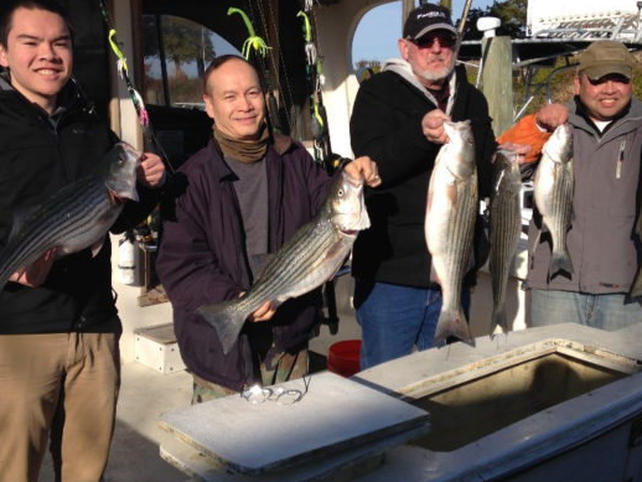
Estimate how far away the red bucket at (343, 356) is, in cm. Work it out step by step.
Edge pixels: (343, 340), (343, 376)
Actual size ≈ 24.3 cm
Size in the image = 376 − 340 = 36 px
Focal length ≈ 720 px
Depth = focal length × actual size / size in the image = 720 × 24.3 / 36 = 486.0 cm
